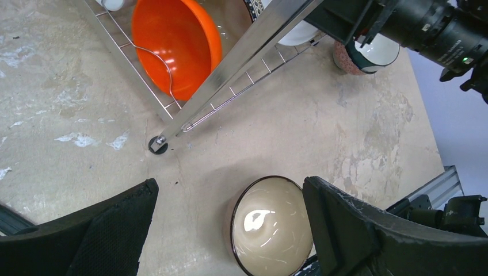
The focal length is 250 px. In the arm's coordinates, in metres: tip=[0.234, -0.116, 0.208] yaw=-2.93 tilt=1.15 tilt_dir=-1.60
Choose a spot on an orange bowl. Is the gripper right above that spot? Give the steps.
Orange bowl: at (175, 31)
Going straight down, the gripper lands at: (166, 193)
Gap right in the picture ≈ -0.024 m, after correcting for the viewing angle (in raw pixels, the point is right of the landing spot)
Gap up in the picture ≈ 0.175 m
Picture right, in the arm's axes = (cos(yaw), sin(yaw)) = (cos(-2.93), sin(-2.93)) = (-0.978, -0.210)
Picture up, in the arm's axes = (-sin(yaw), cos(yaw)) = (0.210, -0.978)
Move = gap right * picture right + gap up * picture up = -0.024 * (-0.978, -0.210) + 0.175 * (0.210, -0.978) = (0.060, -0.166) m
New position = tip + move = (0.234, -0.116) + (0.060, -0.166) = (0.294, -0.282) m
Length of the move = sqrt(0.060^2 + (-0.166)^2) = 0.177 m
Lined up (within 0.02 m)? 0.177 >= 0.02, so no
